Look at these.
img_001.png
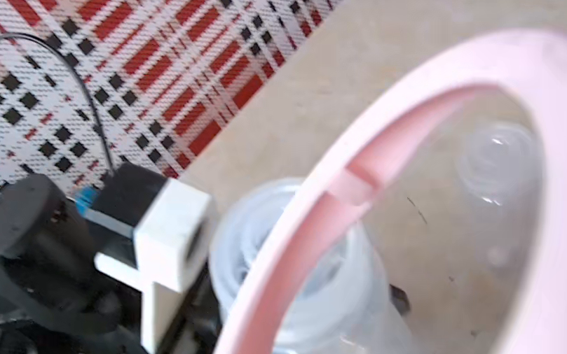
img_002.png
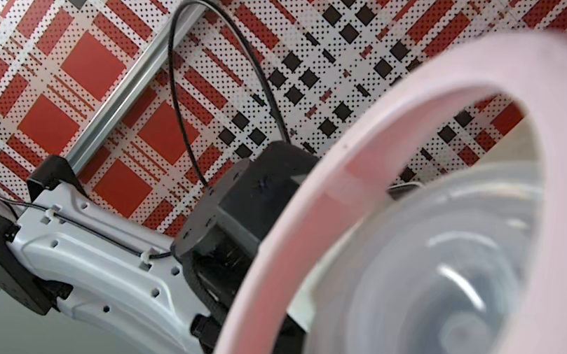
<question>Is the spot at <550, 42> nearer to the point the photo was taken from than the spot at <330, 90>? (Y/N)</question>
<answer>Y</answer>
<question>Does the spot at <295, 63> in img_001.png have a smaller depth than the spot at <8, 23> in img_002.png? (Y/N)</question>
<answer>N</answer>
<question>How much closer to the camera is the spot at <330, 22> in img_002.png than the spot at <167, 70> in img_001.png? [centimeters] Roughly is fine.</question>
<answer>11 centimeters</answer>
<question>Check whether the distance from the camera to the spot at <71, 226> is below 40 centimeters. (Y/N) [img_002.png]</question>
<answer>Y</answer>
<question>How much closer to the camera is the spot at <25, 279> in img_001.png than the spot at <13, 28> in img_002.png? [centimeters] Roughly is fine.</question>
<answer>41 centimeters</answer>
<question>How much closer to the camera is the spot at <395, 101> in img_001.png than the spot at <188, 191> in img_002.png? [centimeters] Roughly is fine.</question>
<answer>64 centimeters</answer>
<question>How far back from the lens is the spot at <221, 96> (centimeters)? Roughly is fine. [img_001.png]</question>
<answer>84 centimeters</answer>
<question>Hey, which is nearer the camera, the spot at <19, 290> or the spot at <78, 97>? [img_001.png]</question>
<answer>the spot at <19, 290></answer>
